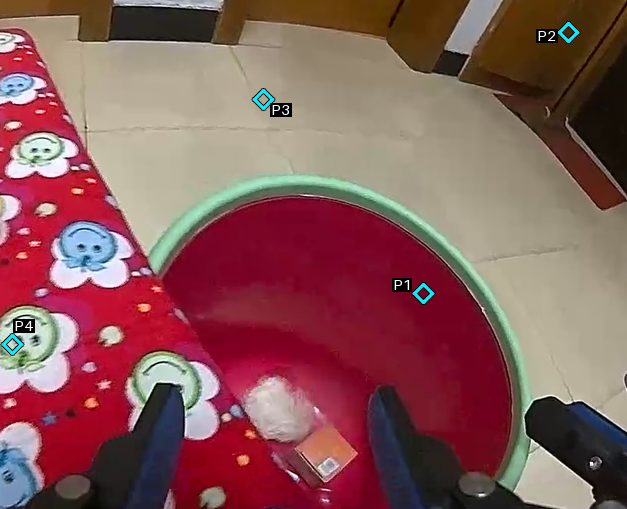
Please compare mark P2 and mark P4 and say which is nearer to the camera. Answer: Mark P4 is nearer the lens.
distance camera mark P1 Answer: Its depth is about 349mm.
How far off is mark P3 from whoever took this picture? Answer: Roughly 1351mm.
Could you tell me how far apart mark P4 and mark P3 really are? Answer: About 1297mm.
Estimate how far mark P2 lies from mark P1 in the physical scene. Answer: It's about 2281mm.
